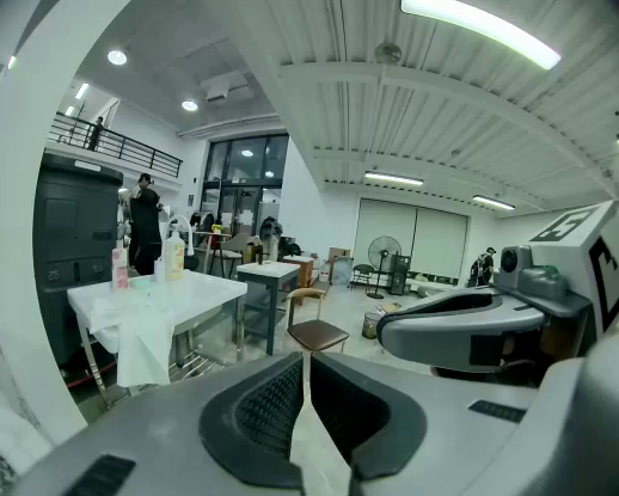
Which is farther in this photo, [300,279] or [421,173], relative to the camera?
[421,173]

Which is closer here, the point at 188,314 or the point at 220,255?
the point at 188,314

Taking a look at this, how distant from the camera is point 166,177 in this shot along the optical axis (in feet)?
17.15

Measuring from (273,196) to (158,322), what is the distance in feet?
18.78

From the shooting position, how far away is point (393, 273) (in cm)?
438.7

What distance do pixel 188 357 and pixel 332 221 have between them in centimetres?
473.2

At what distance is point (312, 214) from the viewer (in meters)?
5.24

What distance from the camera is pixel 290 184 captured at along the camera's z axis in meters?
5.31

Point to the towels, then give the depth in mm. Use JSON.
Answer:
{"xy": [143, 341], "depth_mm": 322}

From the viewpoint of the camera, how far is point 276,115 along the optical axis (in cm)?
496.5

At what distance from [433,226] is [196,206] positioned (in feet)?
25.74

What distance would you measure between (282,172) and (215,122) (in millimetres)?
3046

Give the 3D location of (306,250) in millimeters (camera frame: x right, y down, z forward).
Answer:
(-85, 67, 5241)

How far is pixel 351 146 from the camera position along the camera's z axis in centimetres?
307.3

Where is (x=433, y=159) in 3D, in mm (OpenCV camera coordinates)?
(2279, -1677, 2875)

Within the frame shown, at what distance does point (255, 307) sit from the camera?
1465mm

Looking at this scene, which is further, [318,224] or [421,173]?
[318,224]

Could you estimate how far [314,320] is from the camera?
139.8 centimetres
